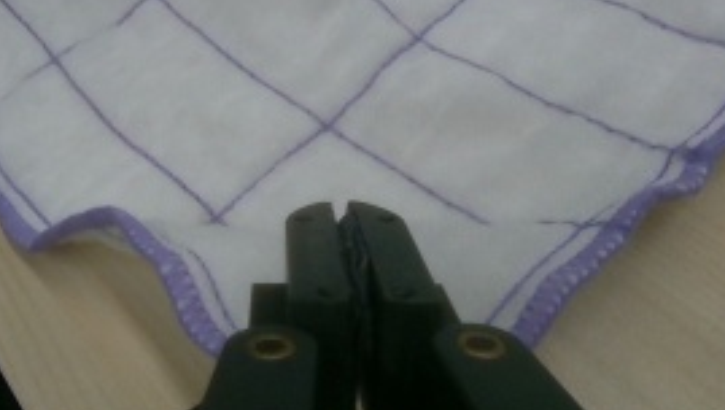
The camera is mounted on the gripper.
<question>Work out how far the cloth seen at (416, 49) is from the camera's viewpoint. Give it in meters. No need to be exact. Return JSON.</question>
<answer>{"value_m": 0.19}</answer>
<question>What's the z-distance of the surface at (712, 233) from the camera, in meters? No need to be exact. Return JSON.</question>
<answer>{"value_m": 0.16}</answer>
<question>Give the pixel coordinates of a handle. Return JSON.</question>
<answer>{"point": null}</answer>
<question>Where along the depth axis is the surface at (424, 298), counting from the camera, in meters? No need to be exact. Return JSON.</question>
<answer>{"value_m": 0.08}</answer>
